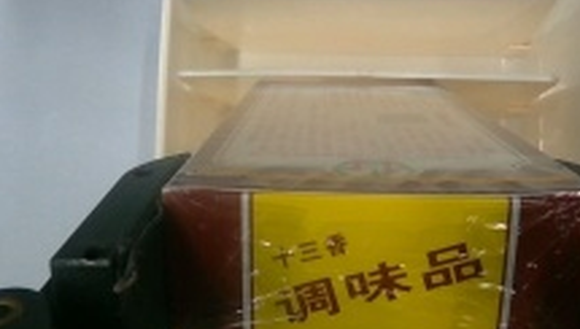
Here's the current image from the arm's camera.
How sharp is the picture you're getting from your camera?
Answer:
Rather soft and slightly blurry
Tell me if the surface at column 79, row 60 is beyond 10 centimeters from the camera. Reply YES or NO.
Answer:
YES
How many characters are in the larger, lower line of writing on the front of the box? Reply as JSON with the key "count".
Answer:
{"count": 3}
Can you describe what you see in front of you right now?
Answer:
A box in shiny clear wrapping fills the lower part of my view, with a yellow panel between dark reddish-brown sides and Chinese writing on the front. A dark gripper part is beside it on the left. Behind it is a cream shelf unit, with a plain bluish-grey surface to the left.
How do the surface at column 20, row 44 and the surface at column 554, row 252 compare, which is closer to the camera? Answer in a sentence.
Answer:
The surface at column 554, row 252 is nearer the lens.
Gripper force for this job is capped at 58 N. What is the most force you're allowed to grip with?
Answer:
58 N
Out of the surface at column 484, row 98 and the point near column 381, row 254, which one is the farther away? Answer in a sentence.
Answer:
I think the surface at column 484, row 98.
